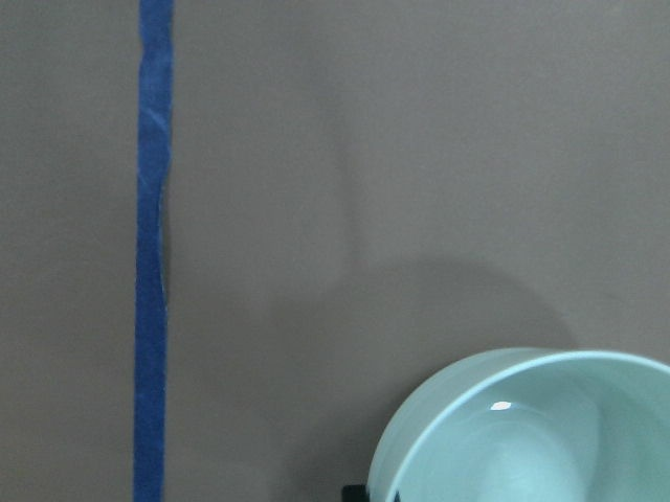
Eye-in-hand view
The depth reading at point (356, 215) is 16.1 cm.
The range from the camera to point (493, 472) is 17.7 cm.
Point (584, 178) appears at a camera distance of 16.6 cm.
